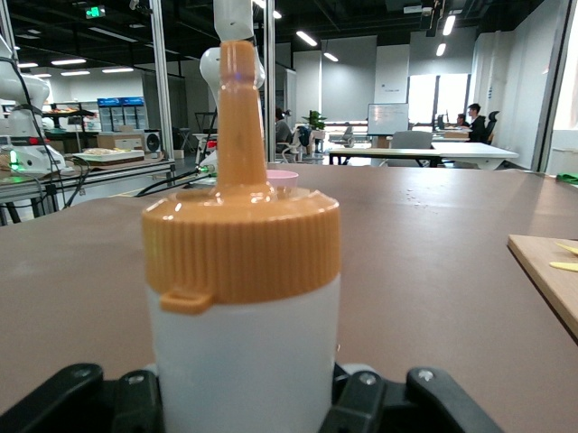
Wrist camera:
Report the depth value at the sauce bottle at (245,299). Roughly is fine.
70 mm
How far away from the viewer does the surface at (394,314) sit? Roughly is fine.
362 mm
Can you tell how far the surface at (385,356) is from the camera? Roughly is fine.
297 mm
What's the range from the camera to the surface at (445,265)? Roughly is fine.
488 mm
distance camera the surface at (389,244)
Roughly is fine.
571 mm
Measure the straight-line distance from the sauce bottle at (245,299) to the surface at (4,114). Roughly is fine.
1809 mm
Which is closer to where the photo was taken from, the surface at (4,114) or the surface at (321,188)?
The surface at (321,188)
Find the depth of the surface at (41,132). Roughly is fine.
1438 mm
